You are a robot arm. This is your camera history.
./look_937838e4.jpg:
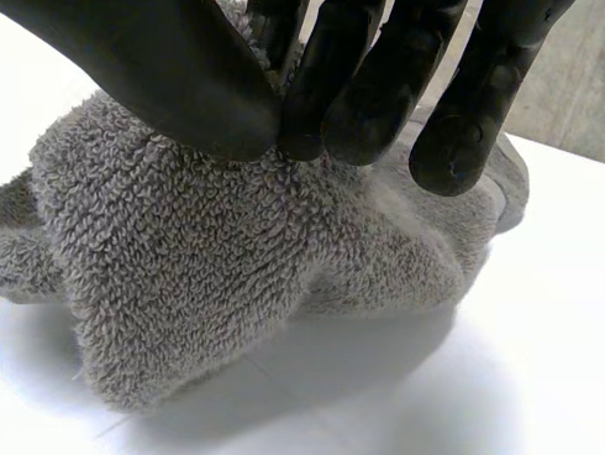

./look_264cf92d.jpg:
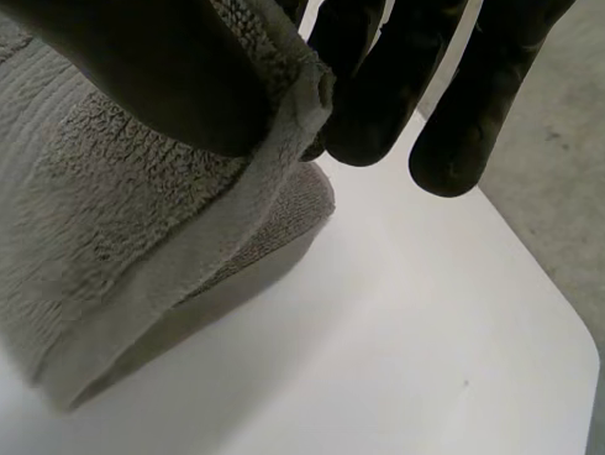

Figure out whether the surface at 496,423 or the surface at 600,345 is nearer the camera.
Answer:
Should be the surface at 496,423.
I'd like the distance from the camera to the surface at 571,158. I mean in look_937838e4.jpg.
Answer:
Its depth is about 0.565 m.
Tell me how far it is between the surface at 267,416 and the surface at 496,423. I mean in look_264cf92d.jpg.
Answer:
It comes to 0.226 m.
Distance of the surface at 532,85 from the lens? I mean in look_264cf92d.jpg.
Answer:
Roughly 0.558 m from the viewpoint.
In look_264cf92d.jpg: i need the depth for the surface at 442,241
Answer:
Maybe 0.514 m.
